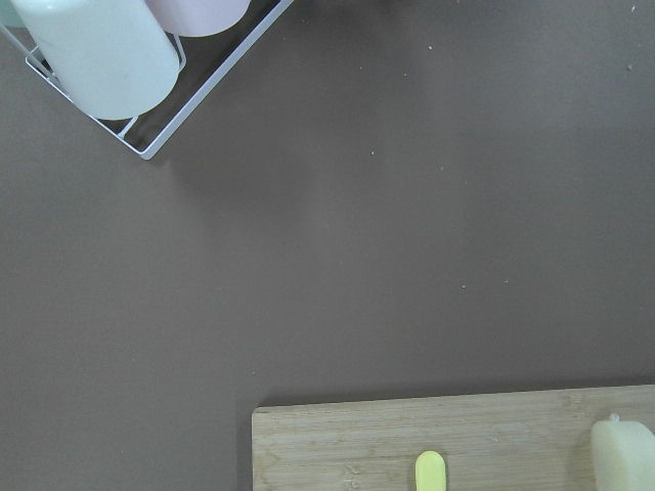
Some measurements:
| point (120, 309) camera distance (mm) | 374 |
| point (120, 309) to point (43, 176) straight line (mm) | 128 |
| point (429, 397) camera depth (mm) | 361 |
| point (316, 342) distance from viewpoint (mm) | 376 |
